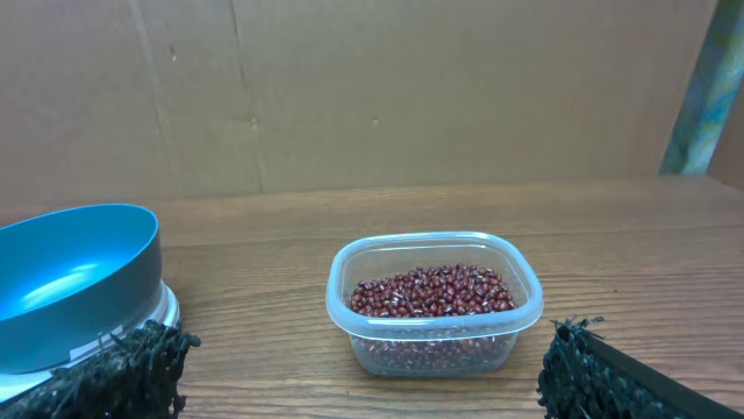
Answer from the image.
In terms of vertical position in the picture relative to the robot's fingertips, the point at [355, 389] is further down.
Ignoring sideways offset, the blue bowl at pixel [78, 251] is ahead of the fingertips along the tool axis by 24.1 cm.
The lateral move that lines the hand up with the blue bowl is 28.6 cm to the left.
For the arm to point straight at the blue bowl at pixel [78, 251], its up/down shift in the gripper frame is 12.1 cm down.
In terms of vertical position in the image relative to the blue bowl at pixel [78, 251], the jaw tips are further down.
